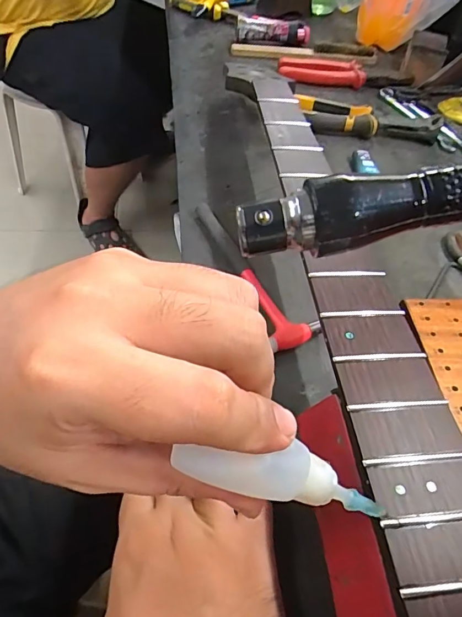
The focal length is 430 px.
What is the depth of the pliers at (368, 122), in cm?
55.1
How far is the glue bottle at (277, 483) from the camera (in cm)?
16.1
